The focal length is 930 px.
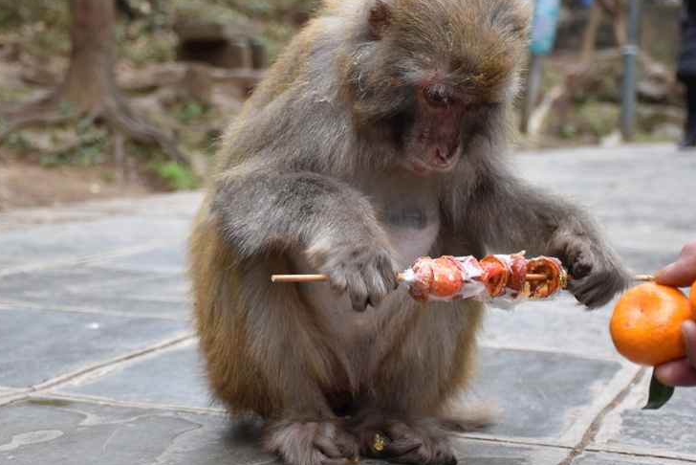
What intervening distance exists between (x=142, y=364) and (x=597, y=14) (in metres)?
15.6

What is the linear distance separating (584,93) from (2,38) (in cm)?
985

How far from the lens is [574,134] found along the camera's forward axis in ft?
50.8

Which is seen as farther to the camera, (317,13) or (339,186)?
(317,13)

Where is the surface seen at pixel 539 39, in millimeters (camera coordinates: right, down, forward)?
(2818, -2832, 13525)

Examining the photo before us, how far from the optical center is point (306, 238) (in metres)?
2.37

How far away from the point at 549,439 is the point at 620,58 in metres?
15.1

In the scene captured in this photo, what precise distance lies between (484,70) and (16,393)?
171 cm

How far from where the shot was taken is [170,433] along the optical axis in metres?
2.62

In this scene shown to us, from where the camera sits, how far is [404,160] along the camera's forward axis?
265cm

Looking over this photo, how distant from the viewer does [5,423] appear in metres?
2.61

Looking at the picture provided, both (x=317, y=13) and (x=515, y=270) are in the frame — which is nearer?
(x=515, y=270)

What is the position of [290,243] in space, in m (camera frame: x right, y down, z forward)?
(-0.15, 0.03, 2.41)

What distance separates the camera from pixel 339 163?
2.64 meters

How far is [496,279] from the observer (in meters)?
2.29

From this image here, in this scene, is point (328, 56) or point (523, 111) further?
point (523, 111)

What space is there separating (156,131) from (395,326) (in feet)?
22.7

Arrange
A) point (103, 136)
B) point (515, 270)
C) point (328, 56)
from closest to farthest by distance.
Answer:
1. point (515, 270)
2. point (328, 56)
3. point (103, 136)

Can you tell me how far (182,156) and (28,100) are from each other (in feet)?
5.75

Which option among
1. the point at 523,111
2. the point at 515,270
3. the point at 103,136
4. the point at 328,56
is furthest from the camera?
the point at 523,111

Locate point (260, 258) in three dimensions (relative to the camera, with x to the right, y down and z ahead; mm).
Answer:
(-233, 70, 2486)

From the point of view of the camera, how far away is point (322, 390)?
107 inches

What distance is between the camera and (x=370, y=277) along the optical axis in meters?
2.22
